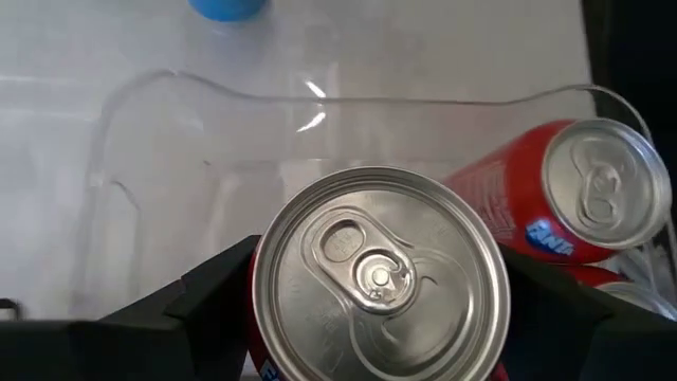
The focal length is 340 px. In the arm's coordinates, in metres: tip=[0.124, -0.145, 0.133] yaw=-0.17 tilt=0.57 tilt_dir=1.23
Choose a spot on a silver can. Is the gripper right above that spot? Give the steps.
Silver can: pixel (382, 289)
Where the gripper would land: (372, 253)
Gap right in the picture: about -0.004 m
Gap up in the picture: about -0.010 m
Picture right, in the arm's axes = (cos(yaw), sin(yaw)) = (cos(-0.17), sin(-0.17)) = (0.986, -0.169)
Picture up, in the arm's axes = (-sin(yaw), cos(yaw)) = (0.169, 0.986)
Move = gap right * picture right + gap up * picture up = -0.004 * (0.986, -0.169) + (-0.010) * (0.169, 0.986) = (-0.006, -0.009) m
New position = tip + move = (0.124, -0.145) + (-0.006, -0.009) = (0.118, -0.154) m
Length of the move = sqrt((-0.006)^2 + (-0.009)^2) = 0.011 m
Lined up (within 0.02 m)? 0.011 < 0.02, so yes
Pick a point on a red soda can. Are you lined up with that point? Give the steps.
Red soda can: pixel (567, 192)
Where the gripper would land: (372, 253)
Gap right in the picture: about 0.089 m
Gap up in the picture: about 0.025 m
Picture right, in the arm's axes = (cos(yaw), sin(yaw)) = (cos(-0.17), sin(-0.17)) = (0.986, -0.169)
Picture up, in the arm's axes = (-sin(yaw), cos(yaw)) = (0.169, 0.986)
Move = gap right * picture right + gap up * picture up = 0.089 * (0.986, -0.169) + 0.025 * (0.169, 0.986) = (0.092, 0.010) m
New position = tip + move = (0.124, -0.145) + (0.092, 0.010) = (0.216, -0.135) m
Length of the move = sqrt(0.092^2 + 0.010^2) = 0.093 m
Lined up (within 0.02 m)? 0.093 >= 0.02, so no
